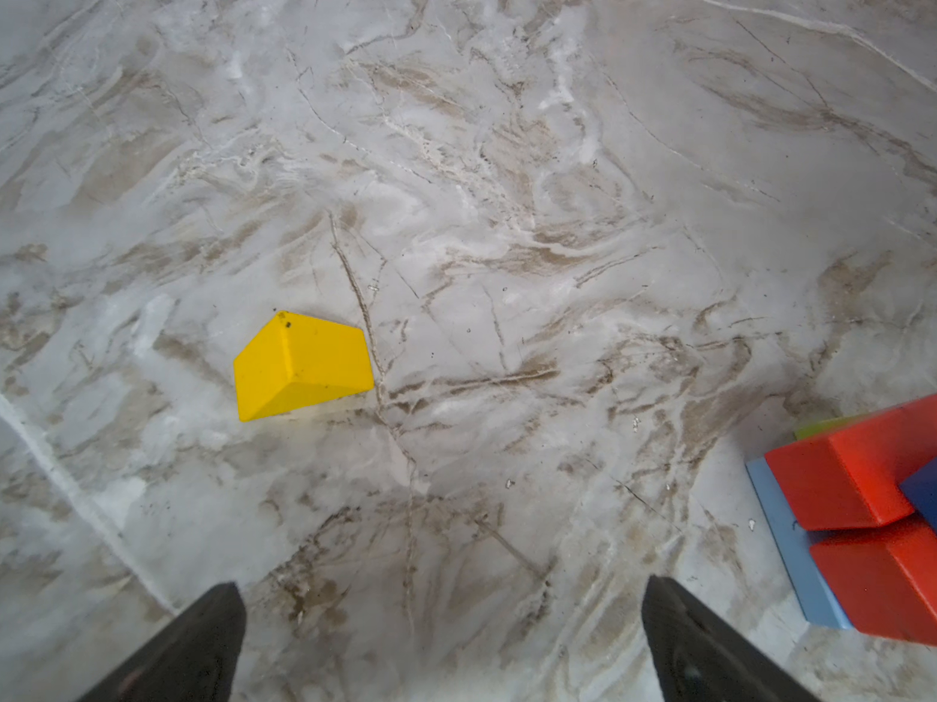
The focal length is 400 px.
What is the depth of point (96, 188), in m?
0.209
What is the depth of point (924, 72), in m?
0.289
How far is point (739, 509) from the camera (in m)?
0.173
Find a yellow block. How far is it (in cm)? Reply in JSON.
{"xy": [304, 365], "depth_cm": 15.5}
